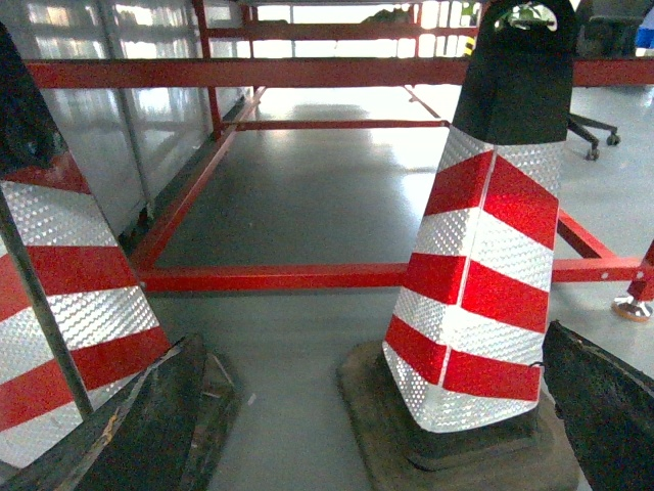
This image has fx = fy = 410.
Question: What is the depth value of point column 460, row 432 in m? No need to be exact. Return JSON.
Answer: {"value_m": 0.61}

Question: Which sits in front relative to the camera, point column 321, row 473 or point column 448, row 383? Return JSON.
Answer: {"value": "point column 448, row 383"}

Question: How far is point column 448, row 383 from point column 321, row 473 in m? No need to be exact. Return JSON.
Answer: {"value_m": 0.26}

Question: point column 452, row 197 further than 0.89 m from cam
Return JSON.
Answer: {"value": false}

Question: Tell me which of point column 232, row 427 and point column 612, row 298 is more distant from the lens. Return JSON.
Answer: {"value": "point column 612, row 298"}

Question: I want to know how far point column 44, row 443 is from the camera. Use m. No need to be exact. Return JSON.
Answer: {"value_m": 0.47}

